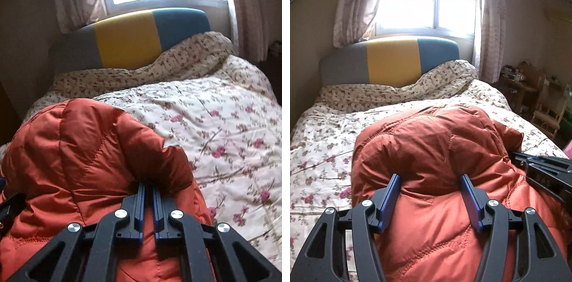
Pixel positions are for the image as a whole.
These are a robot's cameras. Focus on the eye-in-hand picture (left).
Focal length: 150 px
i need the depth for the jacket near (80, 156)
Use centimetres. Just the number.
11.2
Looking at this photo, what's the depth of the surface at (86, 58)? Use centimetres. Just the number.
82.7
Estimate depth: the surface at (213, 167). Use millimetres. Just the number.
211
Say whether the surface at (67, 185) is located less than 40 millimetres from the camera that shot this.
nope
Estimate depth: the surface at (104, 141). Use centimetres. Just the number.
12.5
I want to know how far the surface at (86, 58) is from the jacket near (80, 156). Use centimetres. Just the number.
95.0
